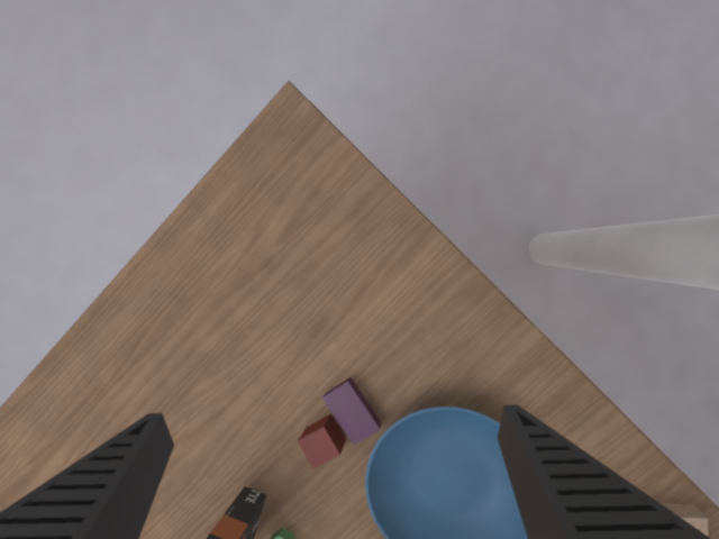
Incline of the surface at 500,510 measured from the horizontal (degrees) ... 34 deg
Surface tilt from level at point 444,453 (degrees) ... 0 deg
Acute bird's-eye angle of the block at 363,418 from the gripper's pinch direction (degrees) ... 57 deg
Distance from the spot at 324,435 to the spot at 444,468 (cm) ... 13 cm
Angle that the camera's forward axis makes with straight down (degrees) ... 9 deg
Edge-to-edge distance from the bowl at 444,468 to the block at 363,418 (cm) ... 1 cm
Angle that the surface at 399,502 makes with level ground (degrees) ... 33 deg
